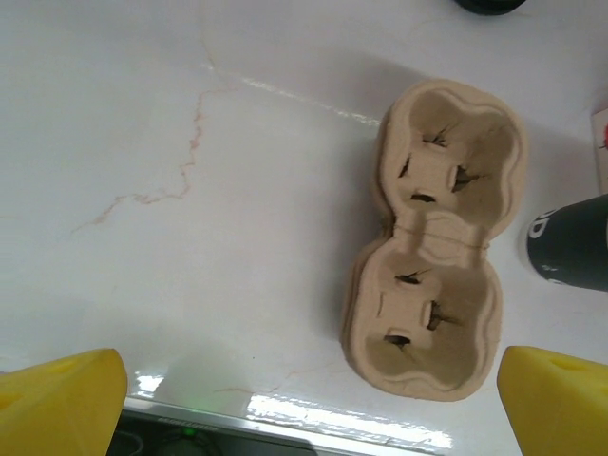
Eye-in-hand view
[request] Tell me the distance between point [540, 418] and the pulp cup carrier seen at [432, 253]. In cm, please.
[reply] About 17.6 centimeters.
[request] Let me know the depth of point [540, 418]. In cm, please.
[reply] About 7.8 centimeters.
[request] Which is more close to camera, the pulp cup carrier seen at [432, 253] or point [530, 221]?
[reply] The pulp cup carrier seen at [432, 253].
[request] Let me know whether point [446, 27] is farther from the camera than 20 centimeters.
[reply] Yes.
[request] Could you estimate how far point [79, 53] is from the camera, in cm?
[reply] About 28.6 centimeters.
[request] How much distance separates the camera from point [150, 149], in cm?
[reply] About 28.8 centimeters.
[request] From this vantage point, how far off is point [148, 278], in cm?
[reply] About 27.8 centimeters.
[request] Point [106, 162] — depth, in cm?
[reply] About 28.1 centimeters.
